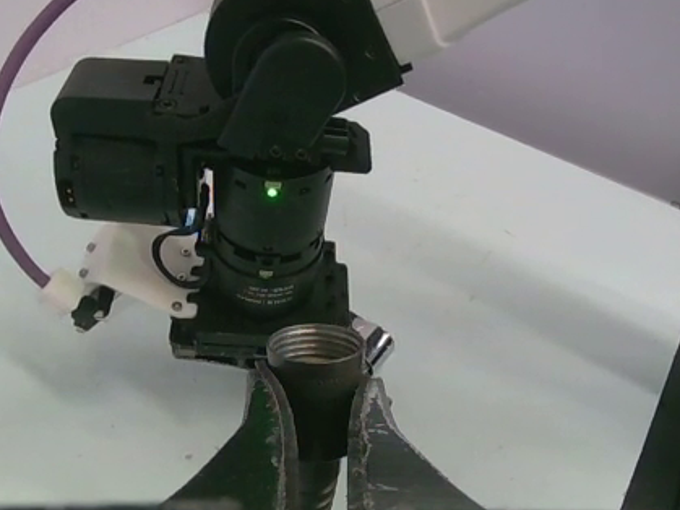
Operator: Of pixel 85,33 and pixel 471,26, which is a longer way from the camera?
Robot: pixel 85,33
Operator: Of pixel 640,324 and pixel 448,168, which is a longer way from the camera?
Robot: pixel 448,168
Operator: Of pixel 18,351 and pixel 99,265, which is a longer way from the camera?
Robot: pixel 18,351
